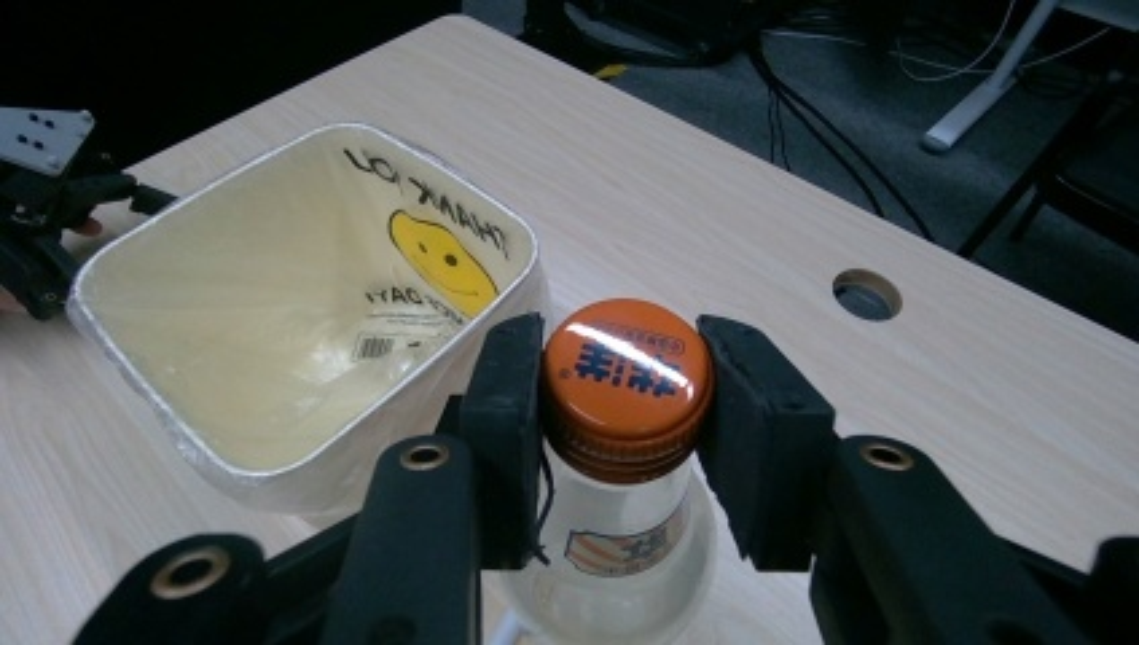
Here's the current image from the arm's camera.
Query: Give your best guess for how wide the orange cap is. Answer in centimeters.
Result: Just about 2.5 cm.
